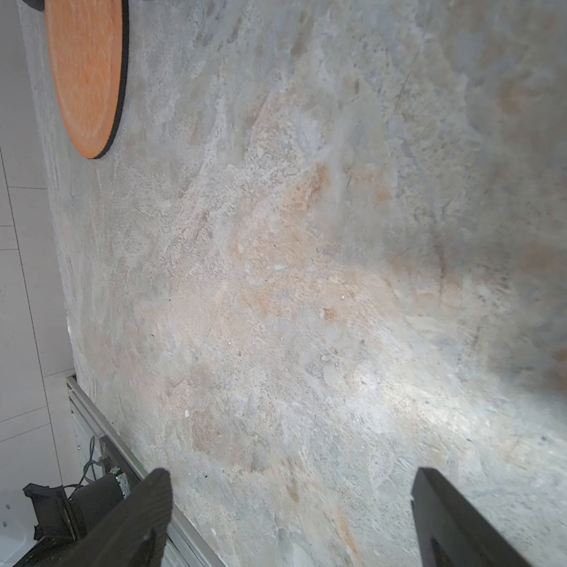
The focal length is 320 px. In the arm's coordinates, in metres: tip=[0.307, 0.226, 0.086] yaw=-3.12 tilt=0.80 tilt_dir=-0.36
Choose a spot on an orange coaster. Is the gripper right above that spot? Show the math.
Orange coaster: at (86, 24)
Where the gripper would land: (402, 393)
Gap right in the image ~ -0.321 m
Gap up in the image ~ 0.246 m
Image right, in the arm's axes = (cos(yaw), sin(yaw)) = (cos(-3.12), sin(-3.12)) = (-1.000, -0.022)
Image up, in the arm's axes = (-sin(yaw), cos(yaw)) = (0.022, -1.000)
Move = gap right * image right + gap up * image up = -0.321 * (-1.000, -0.022) + 0.246 * (0.022, -1.000) = (0.326, -0.239) m
Target = tip + move = (0.307, 0.226) + (0.326, -0.239) = (0.633, -0.013) m
Length of the move = sqrt(0.326**2 + (-0.239)**2) = 0.404 m
Lined up (within 0.02 m)? 0.404 >= 0.02, so no
